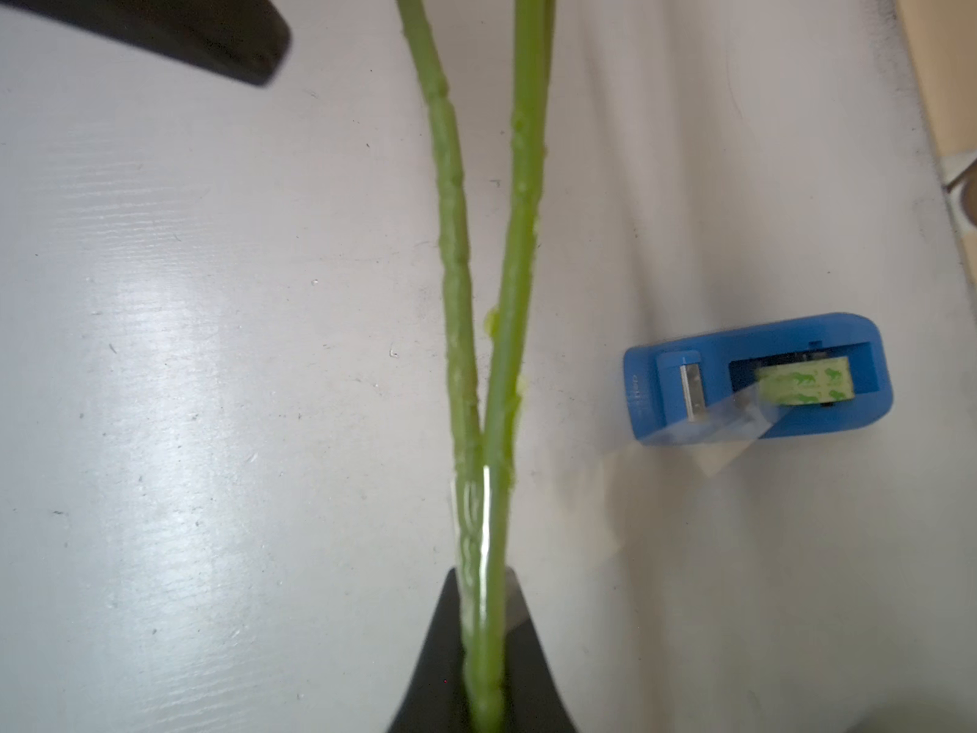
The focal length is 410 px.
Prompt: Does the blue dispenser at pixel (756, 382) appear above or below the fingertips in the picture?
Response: above

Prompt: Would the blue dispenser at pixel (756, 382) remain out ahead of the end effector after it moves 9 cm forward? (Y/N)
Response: Y

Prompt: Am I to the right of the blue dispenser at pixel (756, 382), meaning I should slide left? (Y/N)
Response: N

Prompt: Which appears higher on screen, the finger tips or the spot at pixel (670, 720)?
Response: the finger tips

